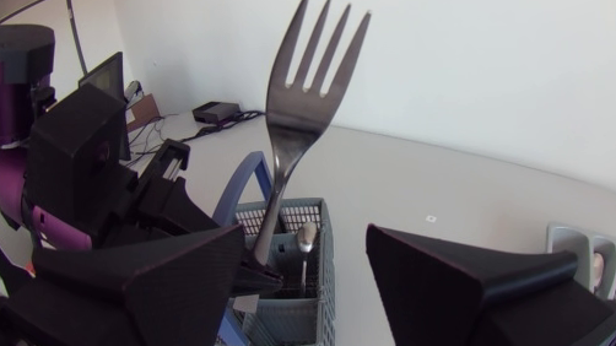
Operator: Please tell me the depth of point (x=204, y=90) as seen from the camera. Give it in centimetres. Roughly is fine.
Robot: approximately 136 centimetres
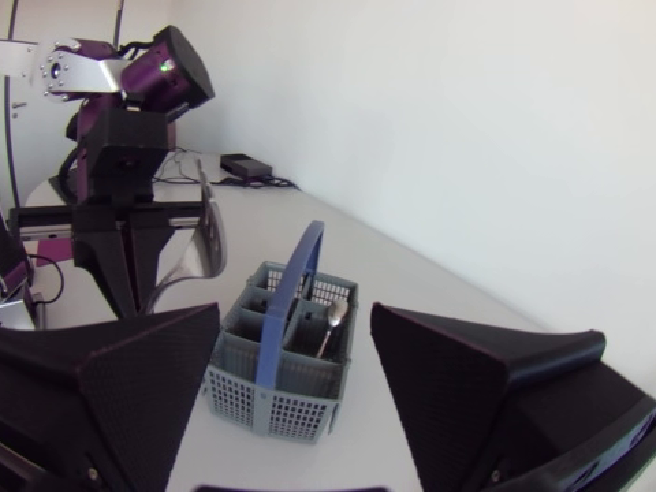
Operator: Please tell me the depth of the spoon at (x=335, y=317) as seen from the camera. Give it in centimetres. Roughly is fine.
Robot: approximately 41 centimetres
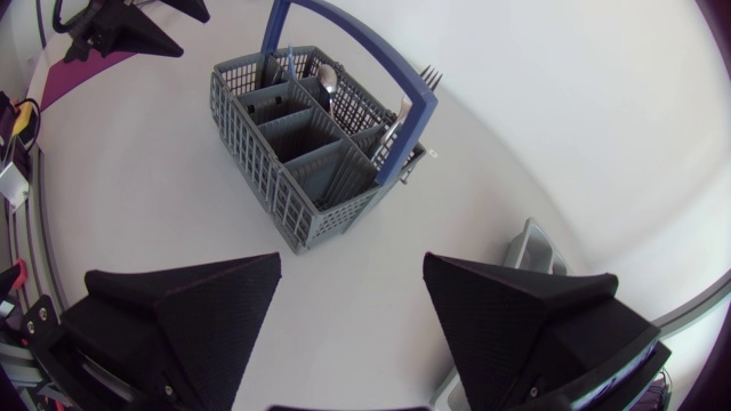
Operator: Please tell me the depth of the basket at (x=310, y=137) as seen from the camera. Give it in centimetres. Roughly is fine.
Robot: approximately 28 centimetres
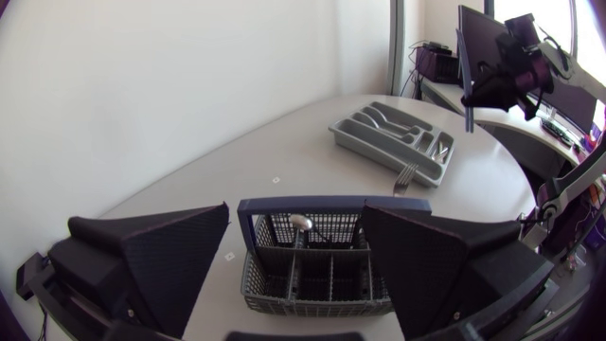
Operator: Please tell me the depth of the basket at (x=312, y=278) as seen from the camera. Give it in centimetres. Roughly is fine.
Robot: approximately 32 centimetres
